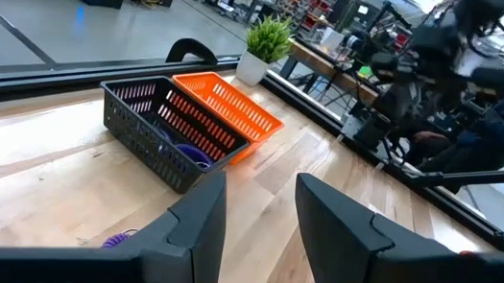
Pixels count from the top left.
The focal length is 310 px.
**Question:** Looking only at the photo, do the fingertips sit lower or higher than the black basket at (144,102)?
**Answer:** Lower.

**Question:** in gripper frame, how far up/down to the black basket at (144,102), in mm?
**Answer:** Down: 44 mm.

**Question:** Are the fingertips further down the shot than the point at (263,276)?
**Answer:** No.

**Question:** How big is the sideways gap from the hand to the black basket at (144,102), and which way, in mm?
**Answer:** Left: 137 mm.

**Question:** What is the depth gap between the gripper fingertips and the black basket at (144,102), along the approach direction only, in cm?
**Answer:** 30.3 cm.

